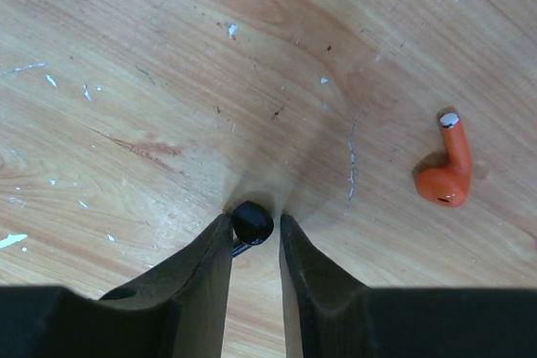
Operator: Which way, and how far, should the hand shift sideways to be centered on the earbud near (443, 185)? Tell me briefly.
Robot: From here, 6.1 cm to the right.
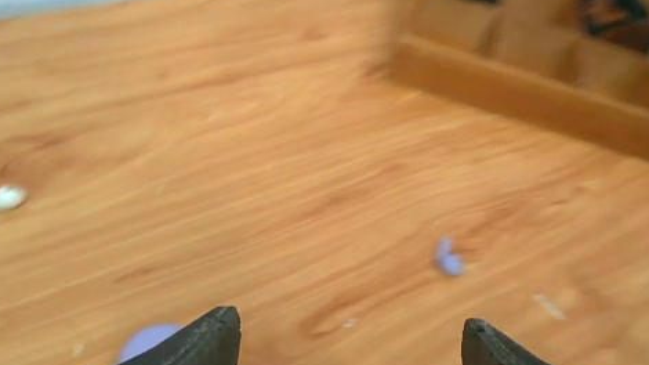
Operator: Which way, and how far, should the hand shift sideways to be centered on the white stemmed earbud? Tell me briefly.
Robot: From here, 22.5 cm to the left.
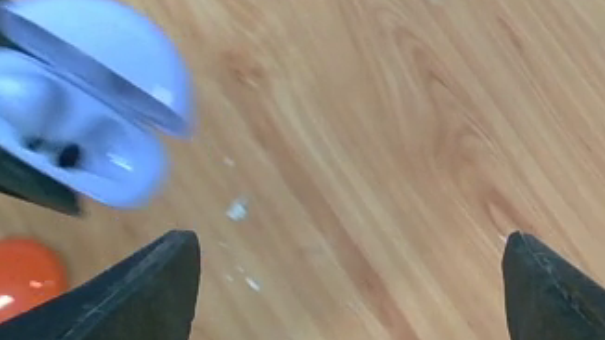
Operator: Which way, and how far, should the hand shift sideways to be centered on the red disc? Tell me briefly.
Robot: From here, 16.9 cm to the left.
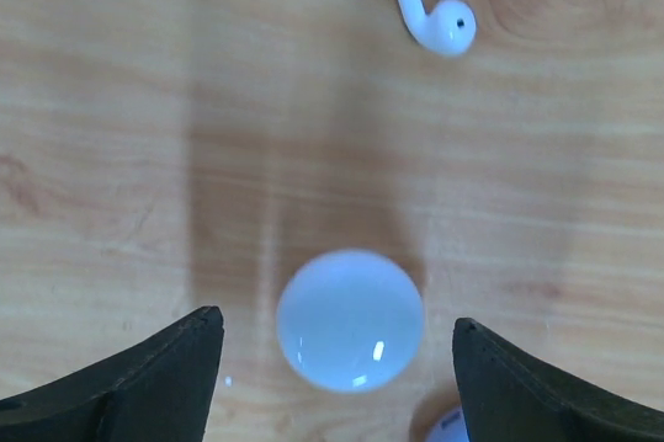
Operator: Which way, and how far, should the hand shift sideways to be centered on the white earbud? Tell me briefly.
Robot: From here, 3.2 cm to the right.
